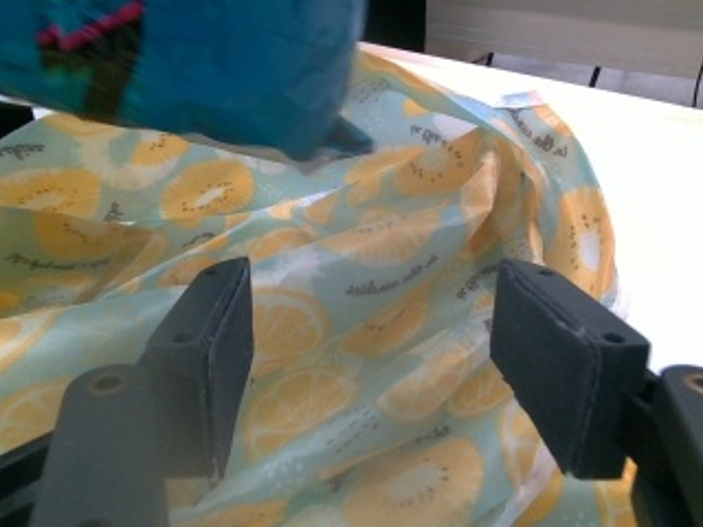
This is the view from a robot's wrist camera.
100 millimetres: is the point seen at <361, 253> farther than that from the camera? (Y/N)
Y
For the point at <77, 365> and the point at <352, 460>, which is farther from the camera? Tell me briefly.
That's the point at <352, 460>.
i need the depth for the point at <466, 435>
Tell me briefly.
Maybe 176 millimetres.
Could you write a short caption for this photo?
A robot gripper reaches over a crumpled, fruit-patterned cloth on a white table, with a shiny blue item hanging above it.
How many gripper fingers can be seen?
Two
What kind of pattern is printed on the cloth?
Yellow fruit slices and dark lettering
